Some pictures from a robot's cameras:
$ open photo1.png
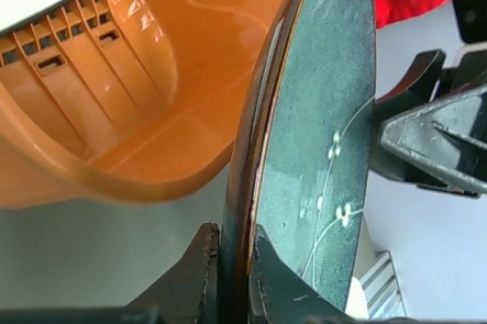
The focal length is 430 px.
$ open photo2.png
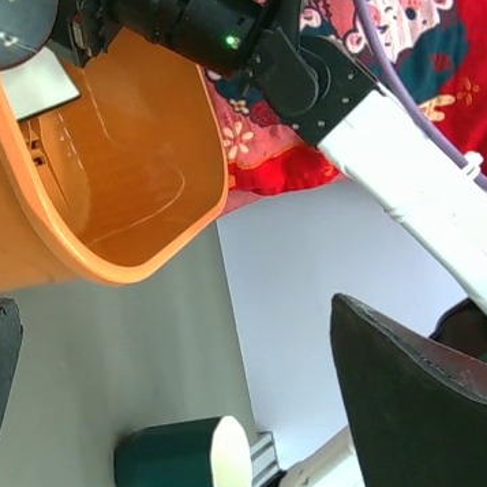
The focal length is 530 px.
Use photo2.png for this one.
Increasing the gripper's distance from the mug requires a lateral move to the left.
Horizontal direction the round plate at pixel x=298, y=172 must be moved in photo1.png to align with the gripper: left.
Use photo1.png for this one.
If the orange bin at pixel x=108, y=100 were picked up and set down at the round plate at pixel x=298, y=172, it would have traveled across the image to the right.
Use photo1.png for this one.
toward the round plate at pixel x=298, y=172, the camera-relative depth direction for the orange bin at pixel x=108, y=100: closer
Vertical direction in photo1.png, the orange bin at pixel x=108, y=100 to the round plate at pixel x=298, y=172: down.
